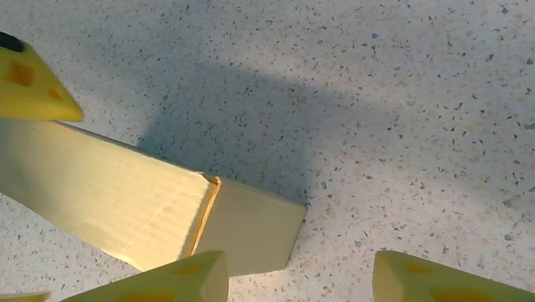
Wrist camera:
- Please say whether the paper box at (118, 195) lies to the right of the robot's hand.
- no
- if the hand moves 2.9 centimetres straight ahead, does it still fall short of the paper box at (118, 195)
- yes
